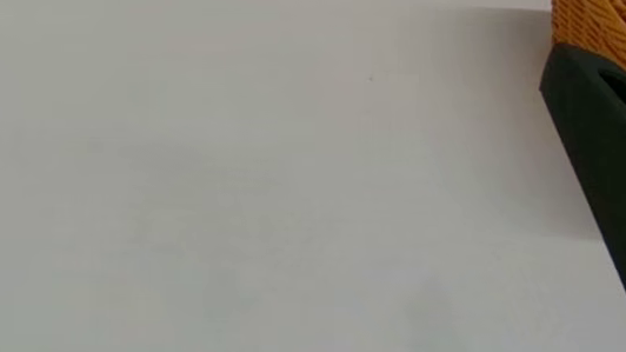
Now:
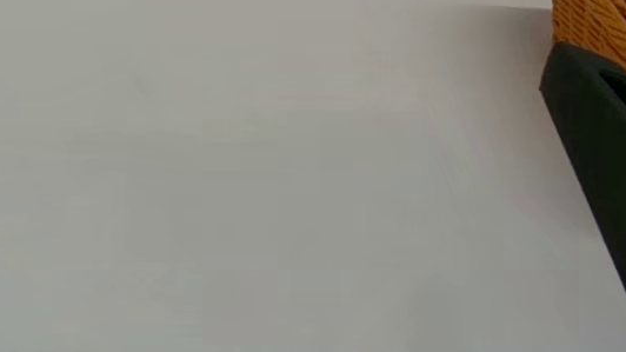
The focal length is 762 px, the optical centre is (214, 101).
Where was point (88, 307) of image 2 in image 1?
[87, 308]
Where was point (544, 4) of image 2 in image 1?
[543, 5]
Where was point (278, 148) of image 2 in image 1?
[277, 149]
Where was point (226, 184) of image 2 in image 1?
[225, 185]
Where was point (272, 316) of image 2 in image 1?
[270, 316]
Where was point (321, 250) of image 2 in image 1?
[320, 250]
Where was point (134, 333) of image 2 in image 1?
[133, 334]
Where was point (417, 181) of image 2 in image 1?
[415, 182]
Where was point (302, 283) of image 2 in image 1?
[301, 283]
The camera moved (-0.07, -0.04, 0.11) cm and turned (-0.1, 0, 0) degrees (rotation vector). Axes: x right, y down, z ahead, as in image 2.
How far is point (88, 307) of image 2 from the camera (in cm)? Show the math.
In image 1: (87, 308)
Lens distortion: small
Corrected for the turn = (87, 308) rotated by (0.1, 0, 0) degrees = (87, 307)
Shift in x = 87 − 88 = -1 px, too small to triangulate
Estimated depth ≈ 32.1 cm
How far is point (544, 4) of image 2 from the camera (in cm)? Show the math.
In image 1: (543, 5)
Lens distortion: small
Corrected for the turn = (543, 5) rotated by (0.1, 0, 0) degrees = (543, 4)
Shift in x = 543 − 544 = -1 px, too small to triangulate
Estimated depth ≈ 54.7 cm
